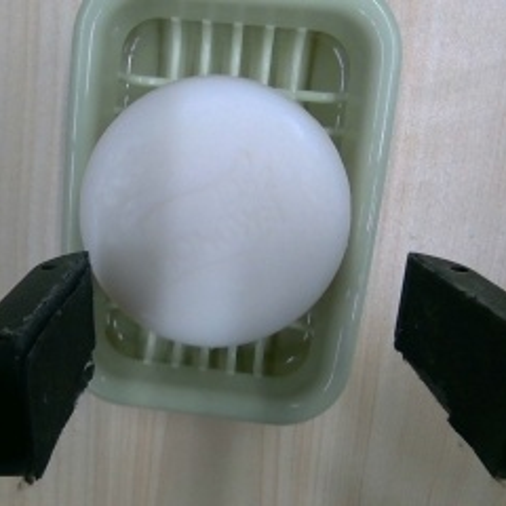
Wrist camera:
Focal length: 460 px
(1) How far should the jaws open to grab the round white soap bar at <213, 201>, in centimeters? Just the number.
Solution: 6.2
